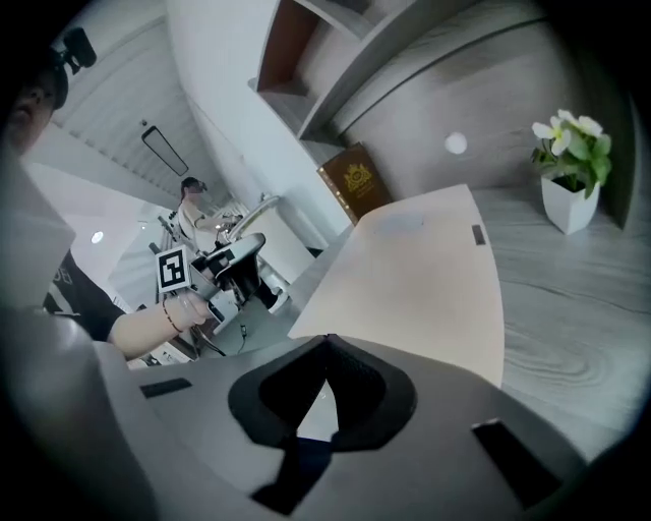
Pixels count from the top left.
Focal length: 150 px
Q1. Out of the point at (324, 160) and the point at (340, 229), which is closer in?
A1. Between the point at (324, 160) and the point at (340, 229), the one closer to the camera is the point at (324, 160).

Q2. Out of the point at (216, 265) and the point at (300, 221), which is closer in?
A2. Between the point at (216, 265) and the point at (300, 221), the one closer to the camera is the point at (216, 265).

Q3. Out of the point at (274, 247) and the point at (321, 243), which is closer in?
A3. Between the point at (274, 247) and the point at (321, 243), the one closer to the camera is the point at (274, 247).

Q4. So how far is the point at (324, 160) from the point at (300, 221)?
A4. The point at (300, 221) lies at a distance from the point at (324, 160) of about 1.022 m.

